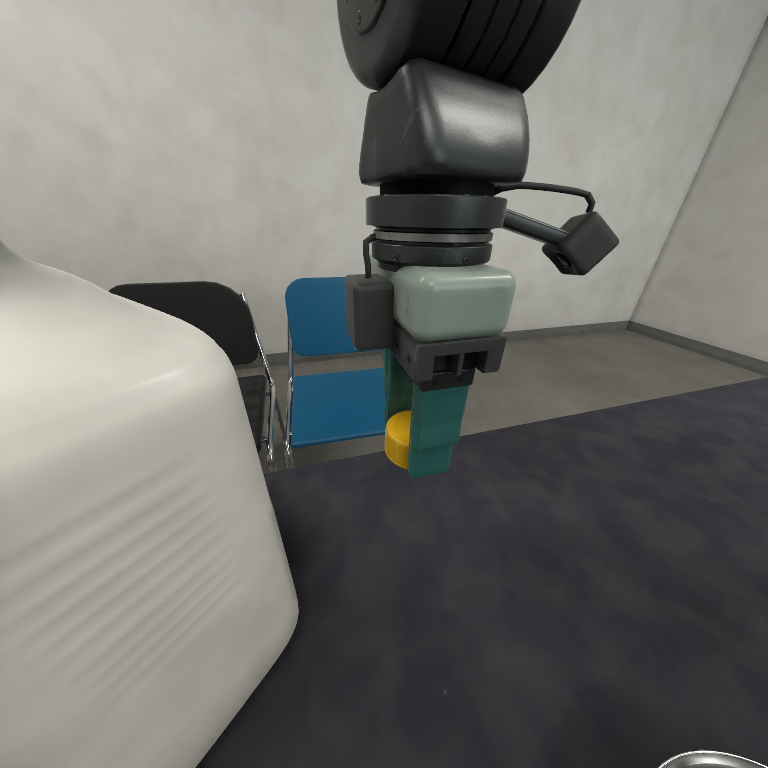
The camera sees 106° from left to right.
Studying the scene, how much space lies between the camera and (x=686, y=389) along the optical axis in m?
2.055

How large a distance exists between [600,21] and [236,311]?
2.873 meters

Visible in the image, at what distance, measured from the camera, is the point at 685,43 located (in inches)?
78.50

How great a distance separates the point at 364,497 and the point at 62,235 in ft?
7.753

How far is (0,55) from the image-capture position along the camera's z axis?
1255mm

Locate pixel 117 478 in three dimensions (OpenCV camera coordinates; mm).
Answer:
(-80, 28, 86)

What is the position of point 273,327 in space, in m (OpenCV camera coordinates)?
(-0.826, -0.422, 2.138)

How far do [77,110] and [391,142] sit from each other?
2.315 meters

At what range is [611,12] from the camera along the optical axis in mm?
1792

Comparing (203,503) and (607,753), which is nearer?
(203,503)

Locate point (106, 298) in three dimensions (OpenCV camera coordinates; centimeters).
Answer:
(-10.6, -3.3, 10.9)

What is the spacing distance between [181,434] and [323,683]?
208mm

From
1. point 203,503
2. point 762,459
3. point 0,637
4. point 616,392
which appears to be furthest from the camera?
point 616,392

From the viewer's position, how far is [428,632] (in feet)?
0.710

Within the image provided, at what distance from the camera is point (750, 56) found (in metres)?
2.151

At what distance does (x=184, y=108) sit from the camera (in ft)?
4.864

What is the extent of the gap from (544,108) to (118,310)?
2.863 meters

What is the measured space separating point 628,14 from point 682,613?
3.272 metres

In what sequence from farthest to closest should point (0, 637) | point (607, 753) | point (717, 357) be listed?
point (717, 357), point (607, 753), point (0, 637)

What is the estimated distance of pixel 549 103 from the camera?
193.7 centimetres

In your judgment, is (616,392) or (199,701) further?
(616,392)

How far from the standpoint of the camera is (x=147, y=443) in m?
0.090
